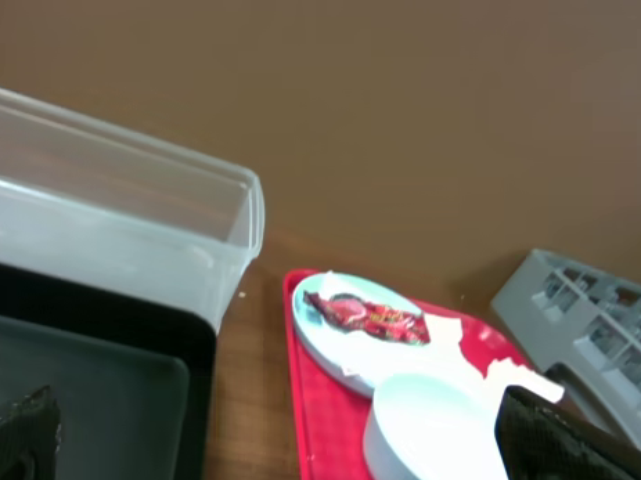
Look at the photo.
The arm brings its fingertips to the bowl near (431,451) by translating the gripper 10.7 cm right, 19.9 cm down and 15.5 cm forward.
